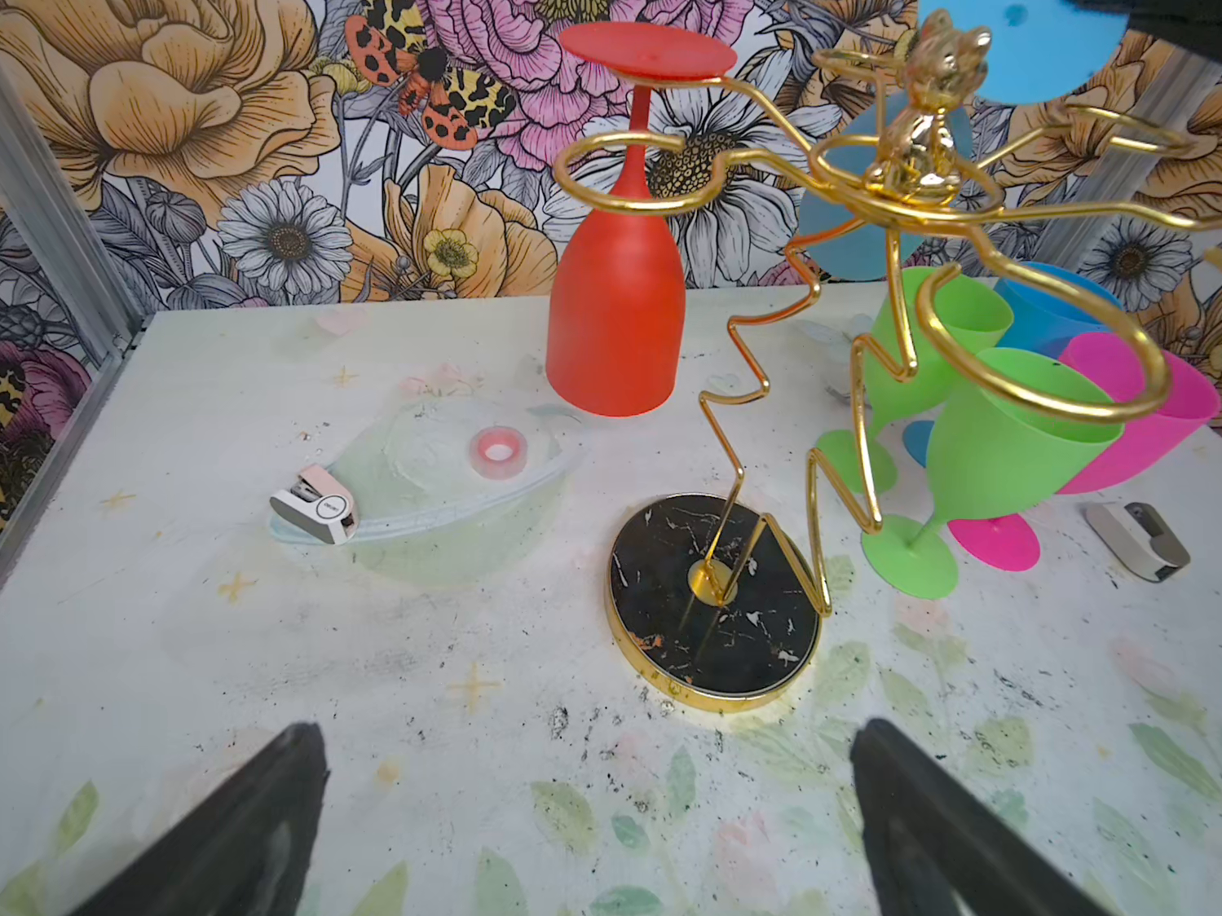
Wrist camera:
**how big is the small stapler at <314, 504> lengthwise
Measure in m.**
approx. 0.058m

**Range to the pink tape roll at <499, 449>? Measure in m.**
approx. 0.486m

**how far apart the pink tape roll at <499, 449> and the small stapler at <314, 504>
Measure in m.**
approx. 0.151m

